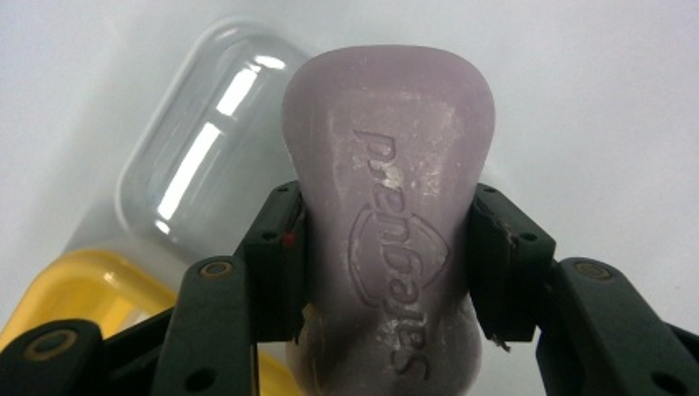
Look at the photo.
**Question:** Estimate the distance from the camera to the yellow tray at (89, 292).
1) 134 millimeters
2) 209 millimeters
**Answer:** 1

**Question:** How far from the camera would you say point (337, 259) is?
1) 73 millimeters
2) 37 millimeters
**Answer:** 1

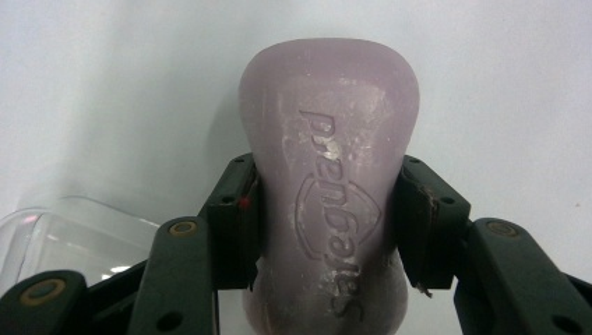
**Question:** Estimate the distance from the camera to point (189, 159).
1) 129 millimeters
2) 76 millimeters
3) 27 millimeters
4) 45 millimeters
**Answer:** 1

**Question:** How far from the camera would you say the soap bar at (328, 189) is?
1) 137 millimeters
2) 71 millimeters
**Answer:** 2

